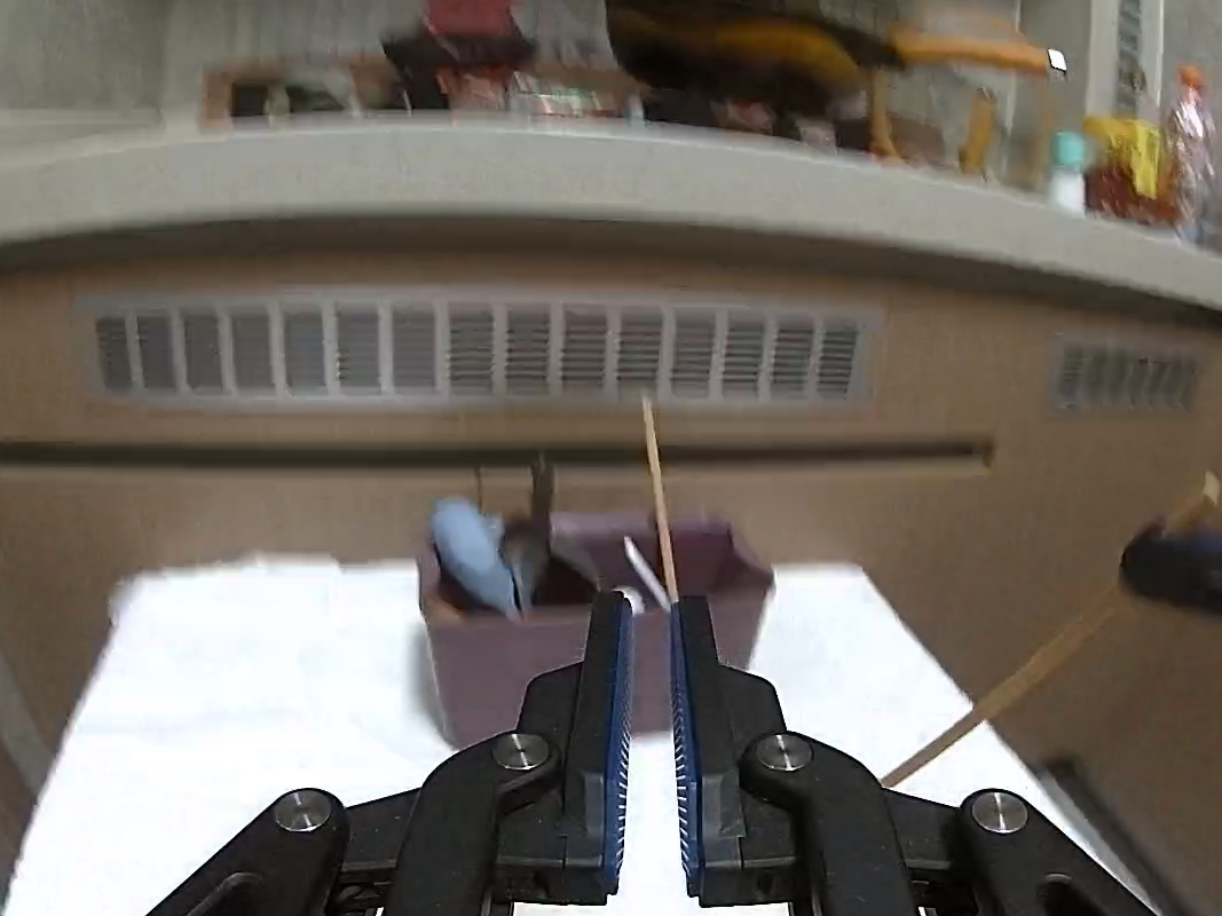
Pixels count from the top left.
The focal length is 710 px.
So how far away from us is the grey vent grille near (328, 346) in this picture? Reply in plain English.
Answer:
The grey vent grille near (328, 346) has a depth from the camera of 16.9 in.
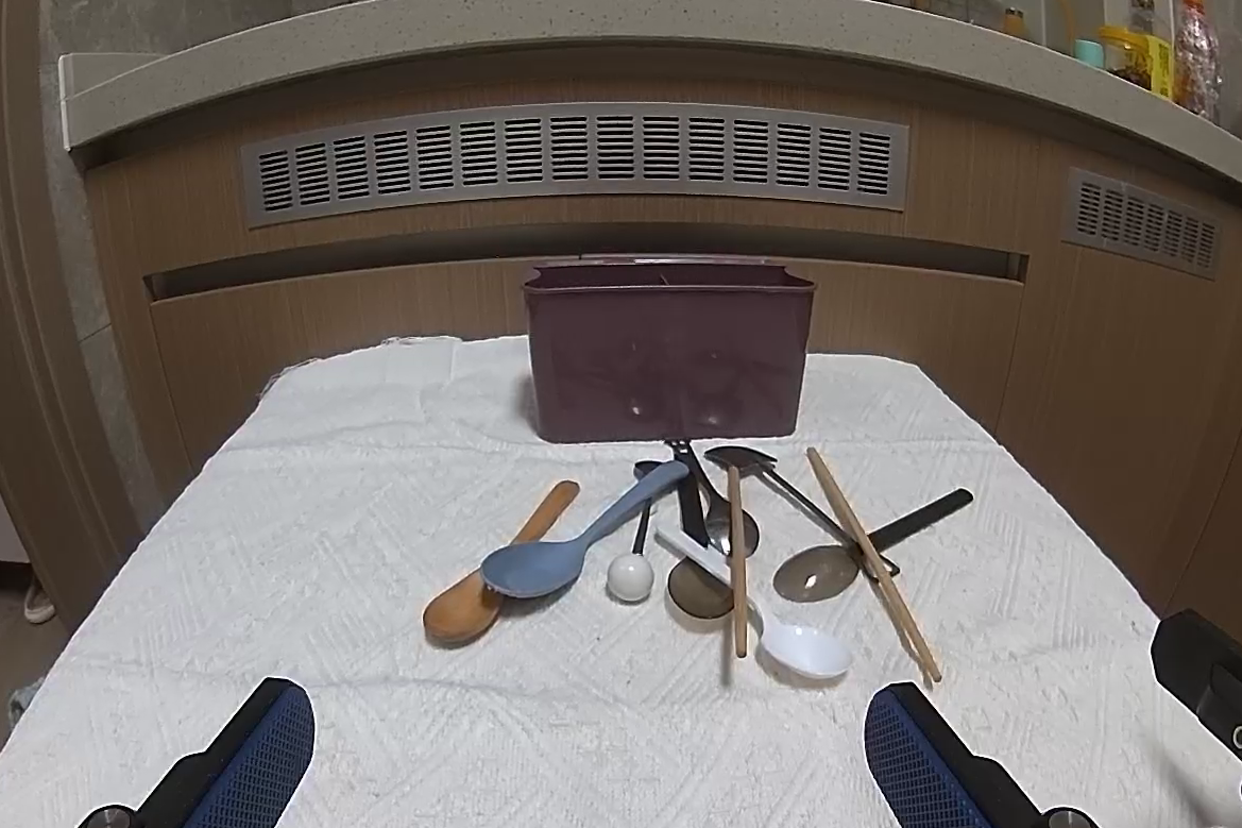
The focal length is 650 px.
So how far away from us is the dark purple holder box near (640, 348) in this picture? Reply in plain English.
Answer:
The dark purple holder box near (640, 348) has a depth from the camera of 15.9 in.
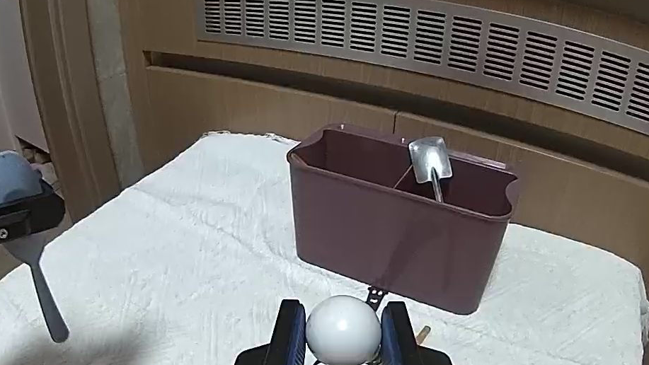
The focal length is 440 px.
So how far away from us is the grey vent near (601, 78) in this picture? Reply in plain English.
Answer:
The grey vent near (601, 78) has a depth from the camera of 13.8 in.
